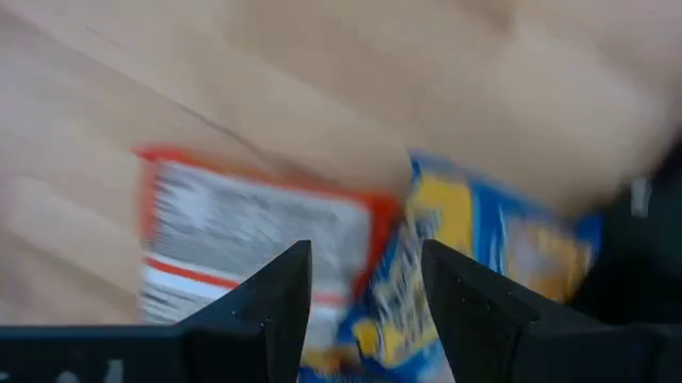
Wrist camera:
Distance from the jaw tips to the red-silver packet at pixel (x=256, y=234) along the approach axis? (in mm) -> I'd say 70 millimetres.
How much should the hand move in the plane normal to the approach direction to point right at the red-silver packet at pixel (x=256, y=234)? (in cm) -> Move 5.4 centimetres to the left and 3.0 centimetres down.
